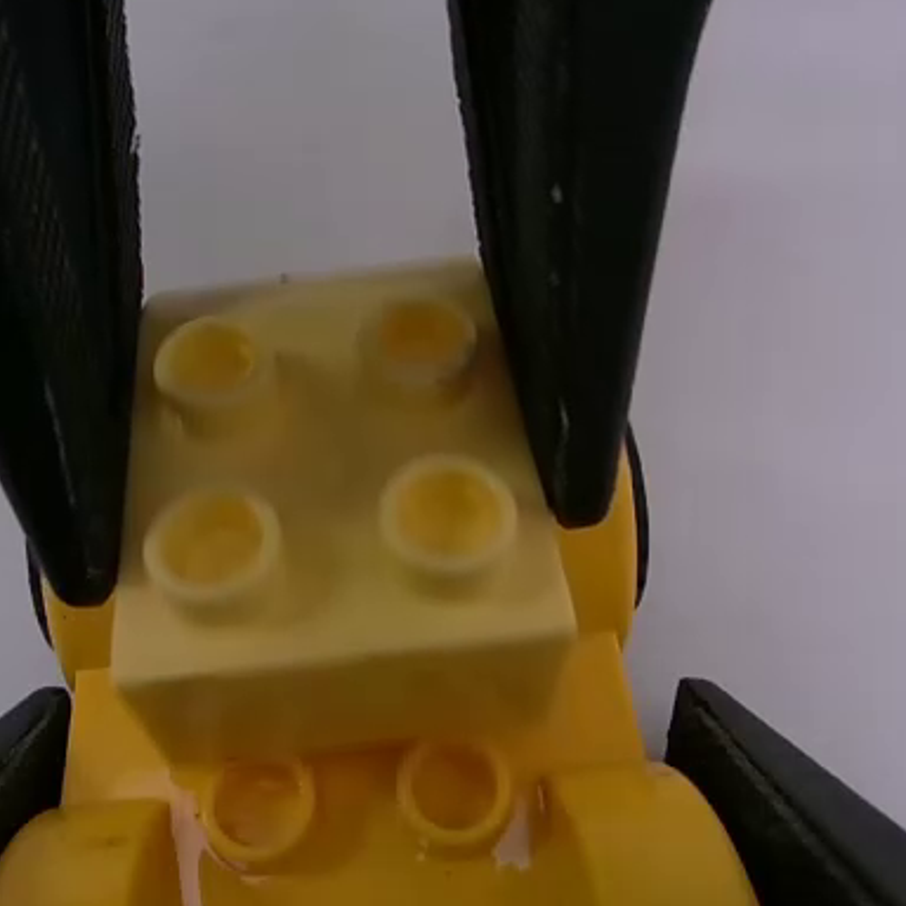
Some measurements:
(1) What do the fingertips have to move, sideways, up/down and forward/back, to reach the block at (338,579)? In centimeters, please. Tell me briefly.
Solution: 0.3 cm left, 3.0 cm up and 1.3 cm back from the fingertips.
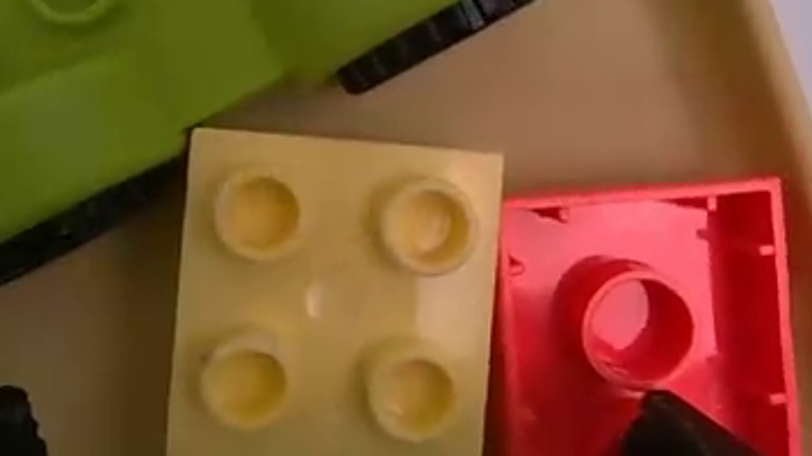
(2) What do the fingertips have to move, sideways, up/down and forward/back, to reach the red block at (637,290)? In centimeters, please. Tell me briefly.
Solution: 3.5 cm right, 1.1 cm up and 1.2 cm forward from the fingertips.
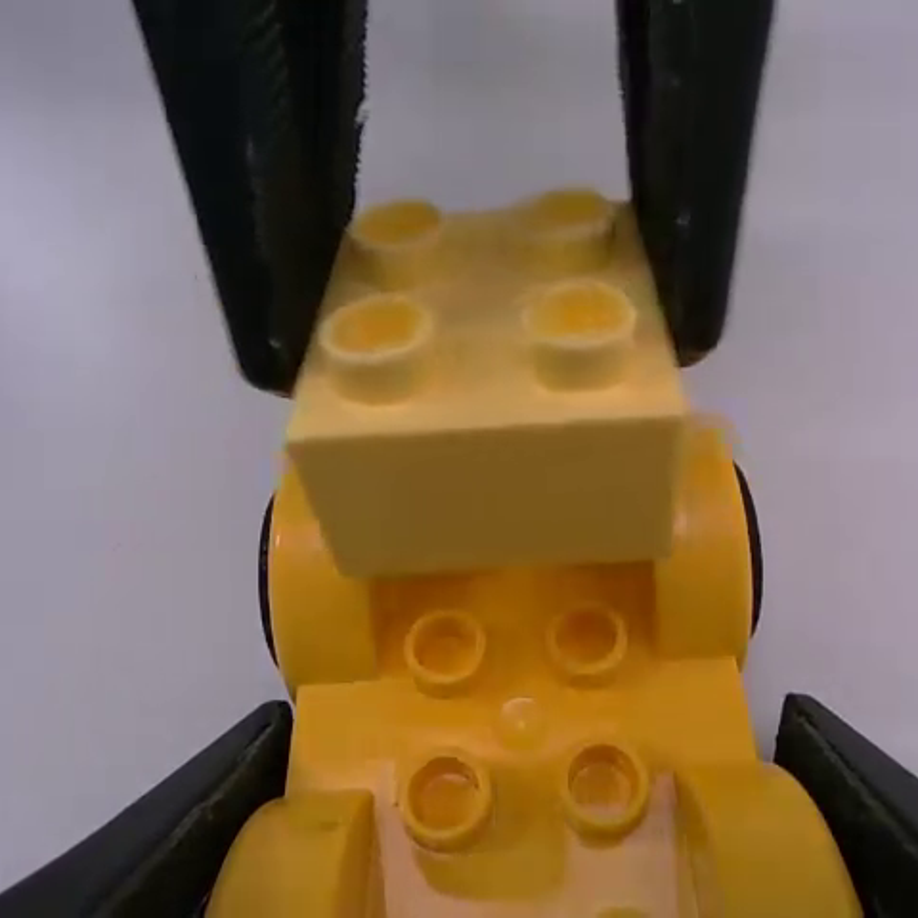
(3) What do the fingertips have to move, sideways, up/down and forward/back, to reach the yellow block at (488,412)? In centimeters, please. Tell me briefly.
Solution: 0.4 cm left, 5.1 cm up and 1.4 cm back from the fingertips.
